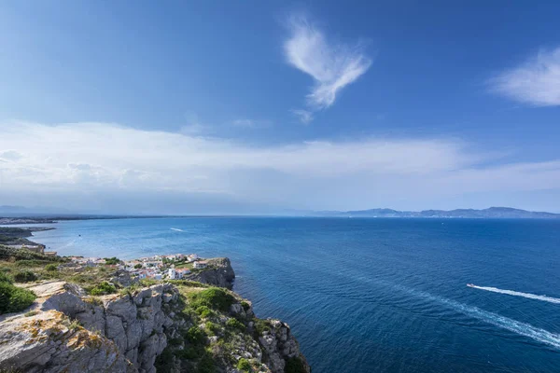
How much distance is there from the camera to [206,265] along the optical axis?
2940 inches

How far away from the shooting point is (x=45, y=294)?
13.6 meters

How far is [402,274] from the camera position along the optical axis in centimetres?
7756

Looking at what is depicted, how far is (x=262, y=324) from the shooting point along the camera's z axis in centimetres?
3222

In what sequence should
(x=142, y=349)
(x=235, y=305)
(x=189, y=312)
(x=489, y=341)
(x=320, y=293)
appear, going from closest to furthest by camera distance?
(x=142, y=349), (x=189, y=312), (x=235, y=305), (x=489, y=341), (x=320, y=293)

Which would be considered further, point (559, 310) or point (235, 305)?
point (559, 310)

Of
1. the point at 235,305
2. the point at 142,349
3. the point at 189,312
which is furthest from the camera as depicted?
the point at 235,305

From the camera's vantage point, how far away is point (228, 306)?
33000 mm

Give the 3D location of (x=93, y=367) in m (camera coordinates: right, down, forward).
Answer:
(-7.44, 7.25, 10.18)

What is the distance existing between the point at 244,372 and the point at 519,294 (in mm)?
70027

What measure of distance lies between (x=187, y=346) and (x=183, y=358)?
175 centimetres

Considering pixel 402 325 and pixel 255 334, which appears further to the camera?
pixel 402 325

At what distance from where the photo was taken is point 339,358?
3747 cm

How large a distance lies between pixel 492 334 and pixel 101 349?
5717cm

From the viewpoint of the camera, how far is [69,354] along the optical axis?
9727 millimetres

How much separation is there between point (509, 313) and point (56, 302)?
231 feet

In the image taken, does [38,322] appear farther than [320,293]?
No

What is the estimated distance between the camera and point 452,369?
34.7 m

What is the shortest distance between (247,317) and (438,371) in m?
26.8

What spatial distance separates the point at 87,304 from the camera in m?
15.0

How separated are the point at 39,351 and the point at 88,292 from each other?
12.9 m

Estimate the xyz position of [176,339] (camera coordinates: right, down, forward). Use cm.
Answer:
(-943, 1403, 2330)

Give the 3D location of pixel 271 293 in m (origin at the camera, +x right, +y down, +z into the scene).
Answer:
(-2.23, 26.83, 64.00)
